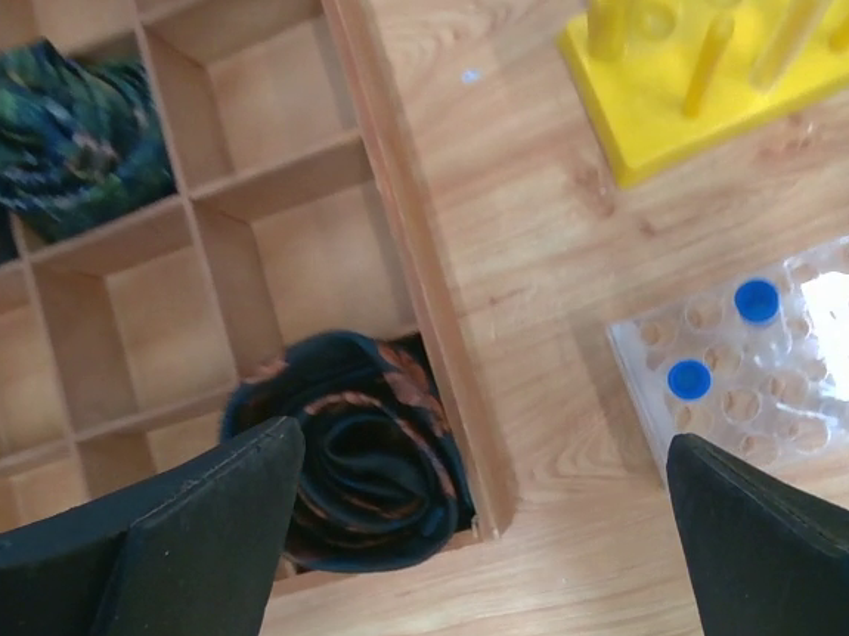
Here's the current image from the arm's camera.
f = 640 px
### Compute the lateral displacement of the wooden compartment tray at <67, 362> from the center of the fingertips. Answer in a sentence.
It's 0.192 m left.

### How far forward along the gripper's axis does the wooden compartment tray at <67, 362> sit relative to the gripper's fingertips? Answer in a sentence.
The wooden compartment tray at <67, 362> is 0.099 m ahead.

